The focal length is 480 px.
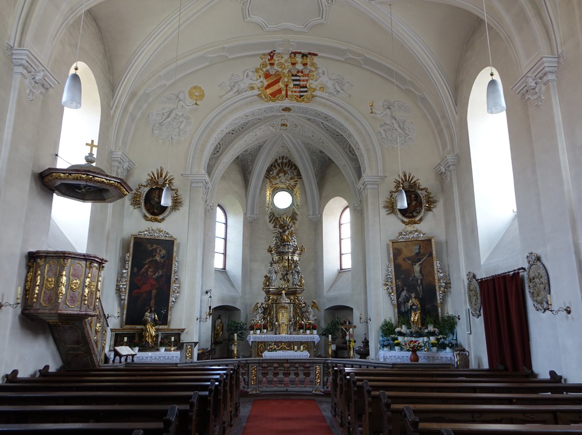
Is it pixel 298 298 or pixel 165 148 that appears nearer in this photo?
pixel 165 148

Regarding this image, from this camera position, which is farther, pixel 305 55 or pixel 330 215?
pixel 330 215

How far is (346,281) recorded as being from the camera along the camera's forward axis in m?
19.8

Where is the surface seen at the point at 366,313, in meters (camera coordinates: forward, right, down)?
(16.52, 2.63, 3.32)

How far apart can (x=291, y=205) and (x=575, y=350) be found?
1495cm

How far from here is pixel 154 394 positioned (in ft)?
17.7

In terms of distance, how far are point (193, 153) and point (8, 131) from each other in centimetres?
723

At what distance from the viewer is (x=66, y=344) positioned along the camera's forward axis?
9281mm

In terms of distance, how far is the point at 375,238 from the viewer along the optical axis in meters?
14.5

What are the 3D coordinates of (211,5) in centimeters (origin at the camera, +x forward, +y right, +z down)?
(1251, -208, -555)

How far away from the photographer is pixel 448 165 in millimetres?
13734

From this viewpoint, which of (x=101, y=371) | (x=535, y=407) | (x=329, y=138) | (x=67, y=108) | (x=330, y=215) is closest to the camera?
(x=535, y=407)

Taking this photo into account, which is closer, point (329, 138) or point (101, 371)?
point (101, 371)

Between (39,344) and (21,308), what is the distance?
0.92 meters

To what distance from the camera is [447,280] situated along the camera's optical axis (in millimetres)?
13594

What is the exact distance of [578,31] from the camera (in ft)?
27.2

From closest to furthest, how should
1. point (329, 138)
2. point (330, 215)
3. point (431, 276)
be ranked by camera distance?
point (431, 276) → point (329, 138) → point (330, 215)

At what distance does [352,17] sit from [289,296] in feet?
33.2

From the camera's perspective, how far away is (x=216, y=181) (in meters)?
17.8

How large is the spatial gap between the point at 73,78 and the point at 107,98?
222 inches

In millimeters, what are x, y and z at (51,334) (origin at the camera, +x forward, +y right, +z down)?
(9086, -4561, 2223)

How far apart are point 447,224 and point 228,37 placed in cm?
844

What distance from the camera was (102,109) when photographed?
12.5m
